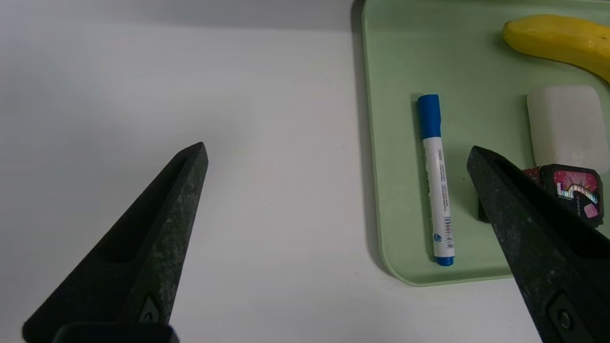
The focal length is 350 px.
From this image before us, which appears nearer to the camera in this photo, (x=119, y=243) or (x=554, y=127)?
(x=119, y=243)

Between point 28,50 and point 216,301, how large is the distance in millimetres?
240

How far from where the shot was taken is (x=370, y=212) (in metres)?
0.295

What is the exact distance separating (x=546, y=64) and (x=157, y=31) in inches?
14.57

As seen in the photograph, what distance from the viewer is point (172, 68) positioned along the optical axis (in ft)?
0.934

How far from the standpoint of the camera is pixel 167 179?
0.099 meters

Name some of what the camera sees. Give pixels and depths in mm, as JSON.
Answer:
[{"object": "blue-capped marker", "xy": [435, 180], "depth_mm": 292}, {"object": "black battery", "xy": [574, 190], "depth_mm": 236}, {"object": "white block", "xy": [566, 125], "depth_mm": 306}, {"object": "yellow banana", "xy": [587, 54], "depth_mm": 324}]

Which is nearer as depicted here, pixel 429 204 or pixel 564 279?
pixel 564 279

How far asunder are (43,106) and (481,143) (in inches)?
14.39

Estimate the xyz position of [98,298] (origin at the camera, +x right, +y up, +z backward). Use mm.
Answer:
(-38, -23, -65)

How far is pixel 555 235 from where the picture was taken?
8.1 centimetres

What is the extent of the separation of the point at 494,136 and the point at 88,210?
0.349 m

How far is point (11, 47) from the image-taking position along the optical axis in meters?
0.267

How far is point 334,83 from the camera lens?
1.005 ft

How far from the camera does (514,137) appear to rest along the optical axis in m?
0.328

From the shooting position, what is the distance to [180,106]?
281 millimetres

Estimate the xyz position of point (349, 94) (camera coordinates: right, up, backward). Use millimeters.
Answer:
(39, 67, -307)

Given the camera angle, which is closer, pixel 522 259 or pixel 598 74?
pixel 522 259
